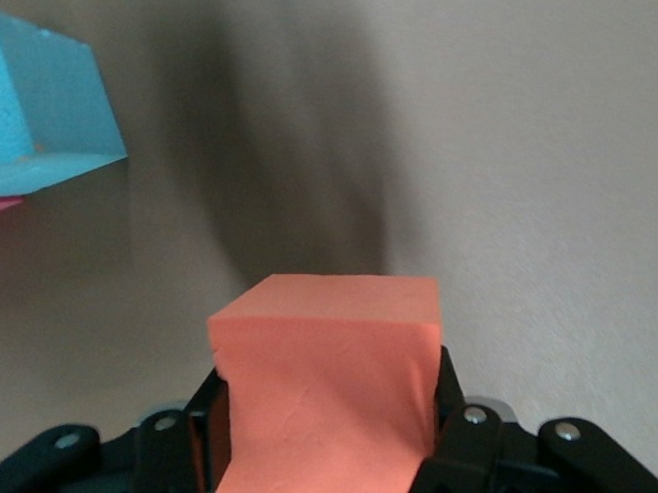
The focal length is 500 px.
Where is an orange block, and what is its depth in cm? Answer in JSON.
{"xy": [328, 359], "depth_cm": 12.5}
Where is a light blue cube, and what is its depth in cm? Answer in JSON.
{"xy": [37, 127], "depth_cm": 18.9}
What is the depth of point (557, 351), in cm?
23.6
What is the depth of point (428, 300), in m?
0.147
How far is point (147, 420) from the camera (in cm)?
11.3
